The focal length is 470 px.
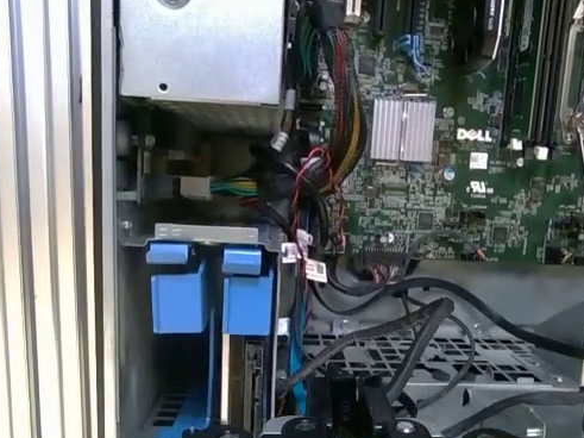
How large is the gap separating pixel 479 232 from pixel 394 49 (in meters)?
0.149

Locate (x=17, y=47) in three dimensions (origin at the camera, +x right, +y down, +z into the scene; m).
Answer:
(-0.192, -0.120, 0.341)

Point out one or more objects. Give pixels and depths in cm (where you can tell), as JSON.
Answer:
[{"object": "black wire", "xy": [437, 318]}, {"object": "disk", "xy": [247, 305], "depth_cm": 20.7}]

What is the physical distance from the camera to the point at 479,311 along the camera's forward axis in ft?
1.204

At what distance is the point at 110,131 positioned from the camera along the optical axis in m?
0.185

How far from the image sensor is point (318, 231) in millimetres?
307

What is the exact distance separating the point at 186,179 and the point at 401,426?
0.601ft

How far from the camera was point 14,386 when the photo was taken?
35.4 cm

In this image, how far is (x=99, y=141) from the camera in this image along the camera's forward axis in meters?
0.186

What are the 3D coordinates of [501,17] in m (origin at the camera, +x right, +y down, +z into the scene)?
(0.118, -0.114, 0.269)

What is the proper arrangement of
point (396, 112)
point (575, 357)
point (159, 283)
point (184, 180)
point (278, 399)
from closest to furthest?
point (159, 283) < point (278, 399) < point (184, 180) < point (575, 357) < point (396, 112)

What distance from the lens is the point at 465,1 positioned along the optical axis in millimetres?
306

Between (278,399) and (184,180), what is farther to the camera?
(184,180)

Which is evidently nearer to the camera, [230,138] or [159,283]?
[159,283]

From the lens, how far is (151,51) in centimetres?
18.7

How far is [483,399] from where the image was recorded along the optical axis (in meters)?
0.277

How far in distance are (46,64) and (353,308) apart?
0.284 meters

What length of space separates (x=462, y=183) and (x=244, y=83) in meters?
0.218
